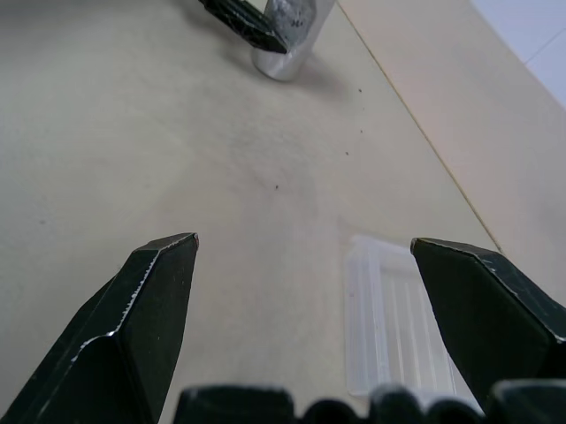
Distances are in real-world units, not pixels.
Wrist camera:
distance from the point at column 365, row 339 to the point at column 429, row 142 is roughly 0.237 m
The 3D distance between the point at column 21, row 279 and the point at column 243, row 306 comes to 0.102 m.
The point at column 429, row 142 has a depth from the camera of 0.359 m.
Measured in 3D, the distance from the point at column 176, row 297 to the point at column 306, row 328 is 0.128 m.
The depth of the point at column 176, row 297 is 0.083 m.
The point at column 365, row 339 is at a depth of 0.206 m.
